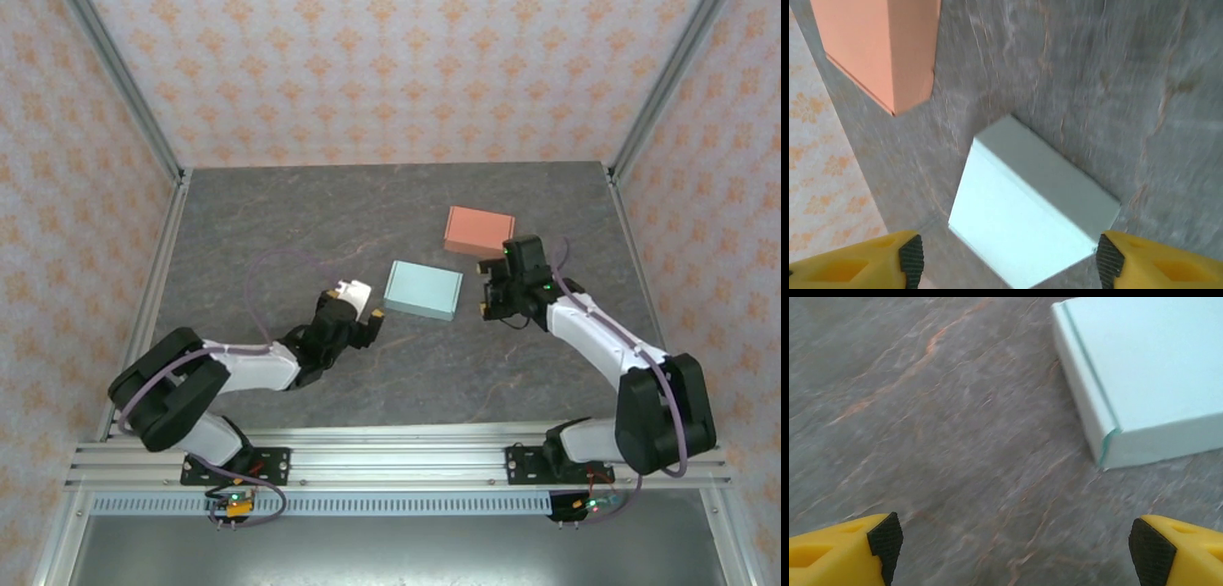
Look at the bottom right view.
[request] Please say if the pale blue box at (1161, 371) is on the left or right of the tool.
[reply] Right
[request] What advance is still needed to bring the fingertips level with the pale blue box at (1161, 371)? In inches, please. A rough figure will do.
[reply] 3 inches
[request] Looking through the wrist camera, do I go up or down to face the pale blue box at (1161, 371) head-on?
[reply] Up
